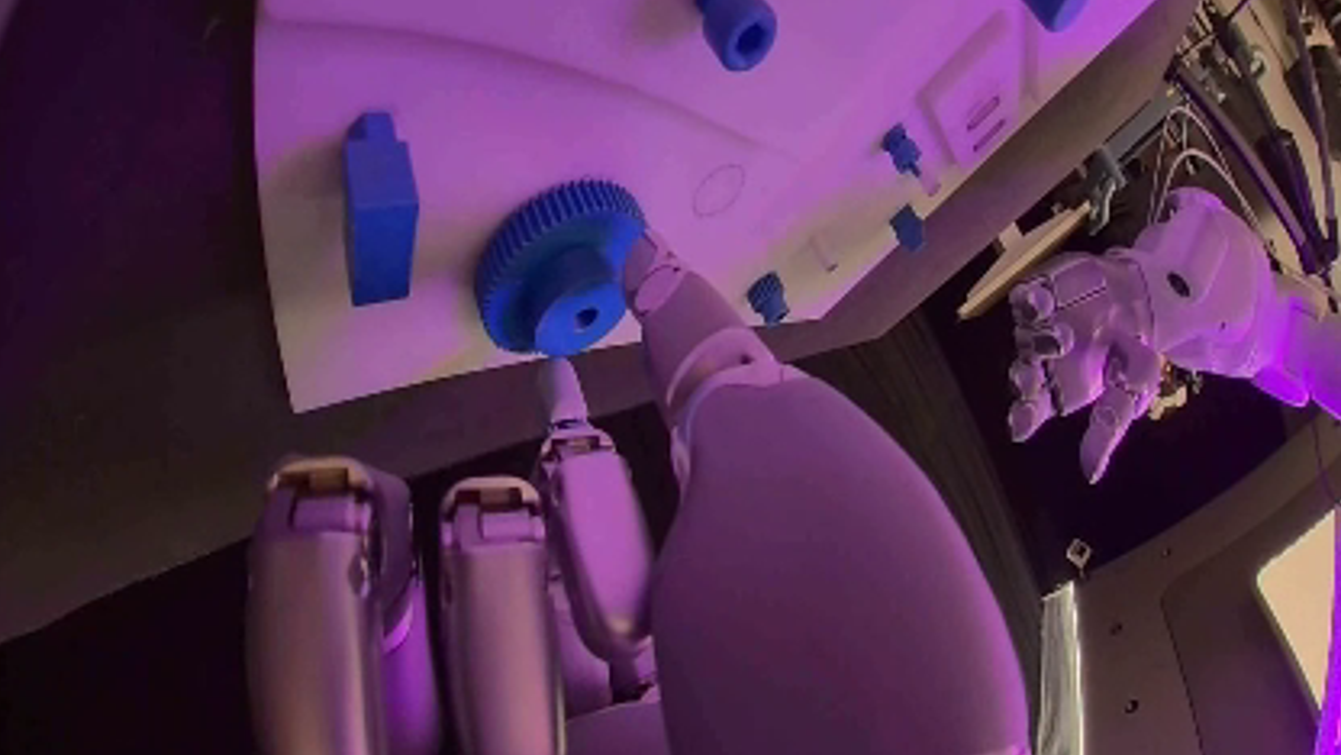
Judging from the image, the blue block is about 31mm long.
